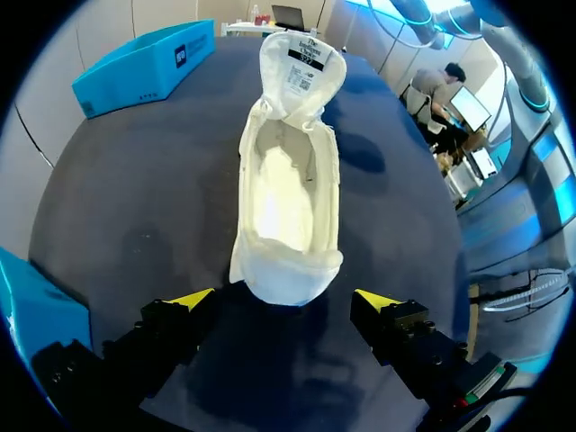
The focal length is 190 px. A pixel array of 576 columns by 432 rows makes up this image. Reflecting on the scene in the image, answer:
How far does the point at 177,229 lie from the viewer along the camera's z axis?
0.20 meters

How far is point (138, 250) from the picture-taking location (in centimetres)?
17.5

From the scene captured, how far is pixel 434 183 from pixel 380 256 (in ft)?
0.82

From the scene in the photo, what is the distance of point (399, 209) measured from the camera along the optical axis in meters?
0.26

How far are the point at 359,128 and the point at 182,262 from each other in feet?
1.23

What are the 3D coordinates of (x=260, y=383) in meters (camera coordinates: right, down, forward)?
(-0.027, 0.173, 0.145)

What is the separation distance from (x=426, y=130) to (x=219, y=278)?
2248 millimetres

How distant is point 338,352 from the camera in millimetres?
171

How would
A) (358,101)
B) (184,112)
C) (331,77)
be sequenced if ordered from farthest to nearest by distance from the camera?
(358,101) > (184,112) > (331,77)

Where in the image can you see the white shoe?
(286, 197)

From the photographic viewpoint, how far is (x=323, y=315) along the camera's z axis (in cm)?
18.6

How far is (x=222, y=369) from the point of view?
0.15m

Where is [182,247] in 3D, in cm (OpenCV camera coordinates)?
(-11.5, 2.9, 18.9)

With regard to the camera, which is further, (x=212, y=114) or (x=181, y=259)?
(x=212, y=114)

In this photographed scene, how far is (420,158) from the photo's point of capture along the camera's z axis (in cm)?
33.5

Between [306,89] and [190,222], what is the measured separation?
0.19 meters

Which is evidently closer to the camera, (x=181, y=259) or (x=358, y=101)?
(x=181, y=259)

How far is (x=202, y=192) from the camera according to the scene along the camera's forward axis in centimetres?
21.8
